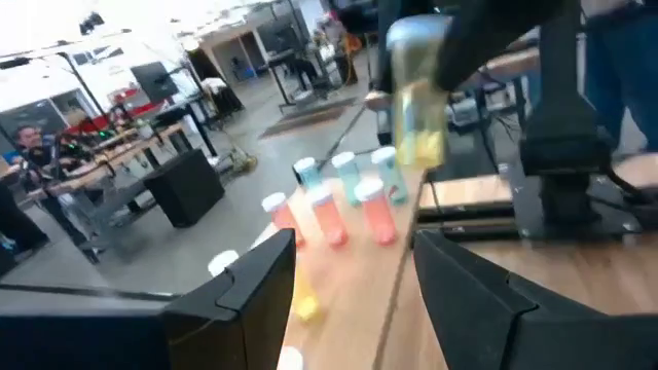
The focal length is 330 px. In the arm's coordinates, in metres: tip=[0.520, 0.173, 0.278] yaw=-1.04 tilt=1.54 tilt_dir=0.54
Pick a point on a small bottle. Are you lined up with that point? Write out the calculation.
Small bottle: at (371, 195)
Spot straight below the gripper: below the image
Offset right in the image: about 0.003 m
Offset up in the image: about 0.180 m
Image right, in the arm's axes = (cos(yaw), sin(yaw)) = (cos(-1.04), sin(-1.04)) = (0.506, -0.862)
Image up, in the arm's axes = (-sin(yaw), cos(yaw)) = (0.862, 0.506)
Move = offset right * image right + offset up * image up = 0.003 * (0.506, -0.862) + 0.180 * (0.862, 0.506) = (0.157, 0.088) m
New position = tip + move = (0.520, 0.173) + (0.157, 0.088) = (0.677, 0.261) m
Length of the move = sqrt(0.157^2 + 0.088^2) = 0.180 m
Lined up (within 0.02 m)? 0.180 >= 0.02, so no
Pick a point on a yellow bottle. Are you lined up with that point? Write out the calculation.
Yellow bottle: at (304, 297)
Spot straight below the gripper: below the image
Offset right in the image: about -0.075 m
Offset up in the image: about 0.123 m
Image right, in the arm's axes = (cos(yaw), sin(yaw)) = (cos(-1.04), sin(-1.04)) = (0.506, -0.862)
Image up, in the arm's axes = (-sin(yaw), cos(yaw)) = (0.862, 0.506)
Move = offset right * image right + offset up * image up = -0.075 * (0.506, -0.862) + 0.123 * (0.862, 0.506) = (0.068, 0.127) m
New position = tip + move = (0.520, 0.173) + (0.068, 0.127) = (0.588, 0.300) m
Length of the move = sqrt(0.068^2 + 0.127^2) = 0.144 m
Lined up (within 0.02 m)? 0.144 >= 0.02, so no
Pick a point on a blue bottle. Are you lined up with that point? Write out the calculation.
Blue bottle: at (343, 162)
Spot straight below the gripper: below the image
Offset right in the image: about -0.017 m
Offset up in the image: about 0.270 m
Image right, in the arm's axes = (cos(yaw), sin(yaw)) = (cos(-1.04), sin(-1.04)) = (0.506, -0.862)
Image up, in the arm's axes = (-sin(yaw), cos(yaw)) = (0.862, 0.506)
Move = offset right * image right + offset up * image up = -0.017 * (0.506, -0.862) + 0.270 * (0.862, 0.506) = (0.224, 0.151) m
New position = tip + move = (0.520, 0.173) + (0.224, 0.151) = (0.744, 0.324) m
Length of the move = sqrt(0.224^2 + 0.151^2) = 0.270 m
Lined up (within 0.02 m)? 0.270 >= 0.02, so no
